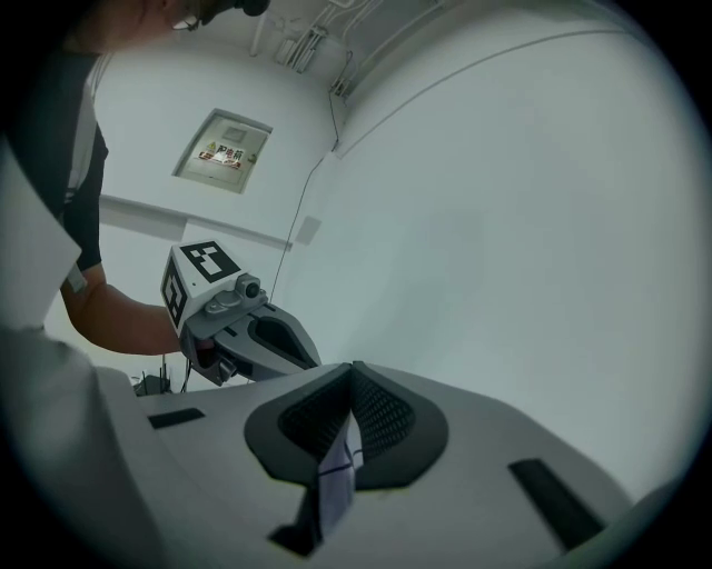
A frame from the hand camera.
> From where this photo was taken, how far away is the surface at (239,353)?
[a] 4.8in
[b] 19.3in
[c] 9.7in
[a]
> Give an estimate of the distance between the surface at (230,215) and the surface at (438,320).
[a] 22.7in
[b] 43.8in
[c] 11.8in
[b]
> Which object, the surface at (497,356) or the surface at (438,320), has more distance to the camera?
[a] the surface at (497,356)
[b] the surface at (438,320)
[b]
> Camera-to-surface at (230,215) range?
[a] 31.3in
[b] 68.9in
[c] 6.5in
[d] 14.3in
[a]
